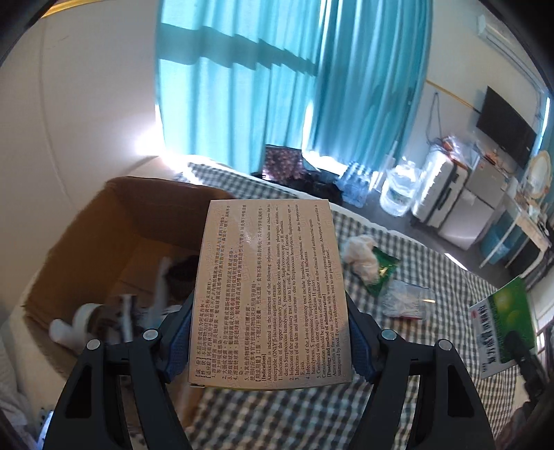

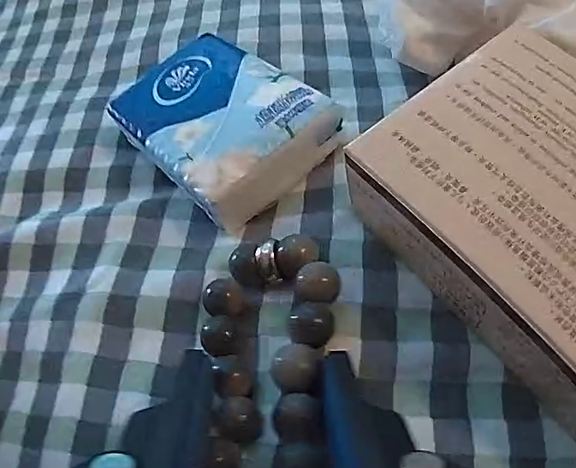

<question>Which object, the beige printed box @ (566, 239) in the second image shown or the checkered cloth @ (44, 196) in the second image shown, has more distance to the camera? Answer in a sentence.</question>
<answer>It would be the checkered cloth.</answer>
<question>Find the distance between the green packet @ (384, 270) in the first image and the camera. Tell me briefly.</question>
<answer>34.3 centimeters.</answer>
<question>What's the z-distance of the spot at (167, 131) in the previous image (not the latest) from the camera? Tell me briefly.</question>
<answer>64.3 centimeters or so.</answer>
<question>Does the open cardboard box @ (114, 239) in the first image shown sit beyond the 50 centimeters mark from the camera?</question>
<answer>No</answer>
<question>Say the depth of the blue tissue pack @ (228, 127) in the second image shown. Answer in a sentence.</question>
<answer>The depth is 16.6 centimeters.</answer>
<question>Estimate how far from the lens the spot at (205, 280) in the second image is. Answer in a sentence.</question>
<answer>It's roughly 15.1 centimeters from the lens.</answer>
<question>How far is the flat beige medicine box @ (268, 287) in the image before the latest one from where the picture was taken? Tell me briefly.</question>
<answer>About 9.1 centimeters from the camera.</answer>
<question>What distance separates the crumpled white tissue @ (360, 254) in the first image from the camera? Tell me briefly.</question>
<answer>Looks like 34.4 centimeters.</answer>
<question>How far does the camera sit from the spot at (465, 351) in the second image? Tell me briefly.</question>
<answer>Estimated at 12.8 centimeters.</answer>
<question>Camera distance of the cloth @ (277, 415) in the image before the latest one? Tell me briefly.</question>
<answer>19.9 centimeters or so.</answer>
